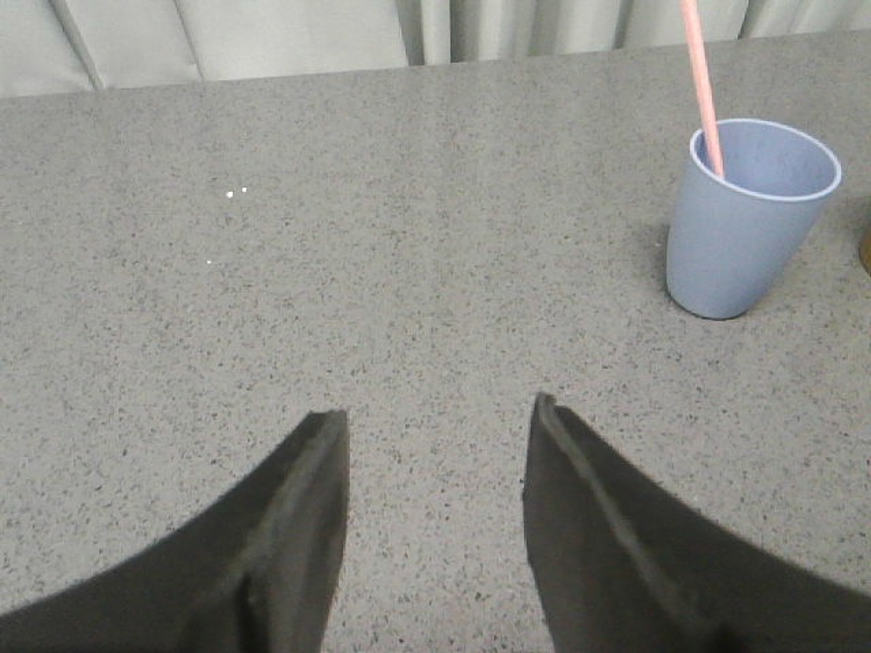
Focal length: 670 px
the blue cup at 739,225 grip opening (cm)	7.1
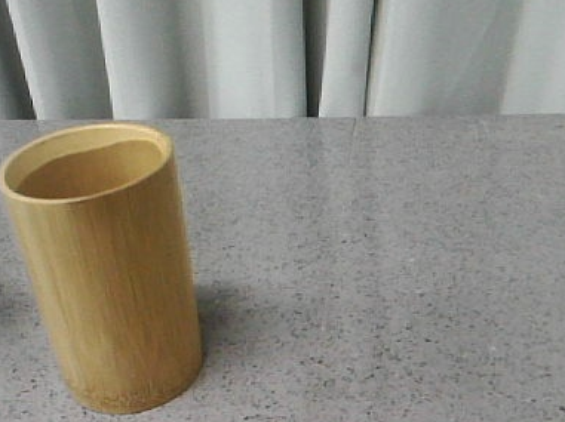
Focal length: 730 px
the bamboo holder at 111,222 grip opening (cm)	7.6
